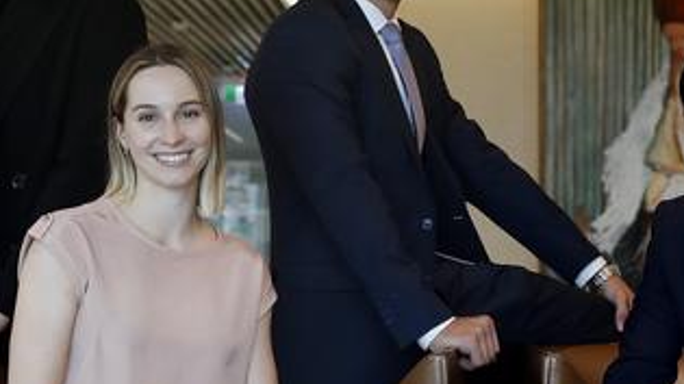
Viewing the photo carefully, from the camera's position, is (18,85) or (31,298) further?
(18,85)

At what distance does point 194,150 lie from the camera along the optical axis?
2.70 metres

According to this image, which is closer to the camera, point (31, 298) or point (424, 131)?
point (31, 298)

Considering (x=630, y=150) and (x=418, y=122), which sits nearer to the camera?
(x=418, y=122)

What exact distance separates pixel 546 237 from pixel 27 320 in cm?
126

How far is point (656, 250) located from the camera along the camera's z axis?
109 inches

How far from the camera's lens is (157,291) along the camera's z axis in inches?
105

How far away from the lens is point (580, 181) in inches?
312

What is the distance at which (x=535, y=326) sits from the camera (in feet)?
10.1

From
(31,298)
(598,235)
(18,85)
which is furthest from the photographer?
(598,235)

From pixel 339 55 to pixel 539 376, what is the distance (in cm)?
76

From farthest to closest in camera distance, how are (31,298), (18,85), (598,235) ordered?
(598,235) > (18,85) > (31,298)

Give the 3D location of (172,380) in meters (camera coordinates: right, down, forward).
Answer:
(-0.29, 0.33, 2.62)

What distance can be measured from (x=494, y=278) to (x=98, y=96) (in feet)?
2.92

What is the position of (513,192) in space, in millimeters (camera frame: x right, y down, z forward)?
(389, 0, 3406)

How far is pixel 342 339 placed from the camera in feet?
9.89

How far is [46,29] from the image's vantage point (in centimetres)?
311

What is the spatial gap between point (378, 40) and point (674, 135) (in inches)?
198

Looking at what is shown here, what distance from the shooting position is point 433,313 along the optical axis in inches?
111

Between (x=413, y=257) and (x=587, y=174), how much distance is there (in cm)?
500

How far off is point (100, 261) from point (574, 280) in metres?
1.15

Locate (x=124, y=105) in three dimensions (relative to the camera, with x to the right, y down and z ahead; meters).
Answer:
(-0.39, -0.16, 2.73)

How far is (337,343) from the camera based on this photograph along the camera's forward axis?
3014mm
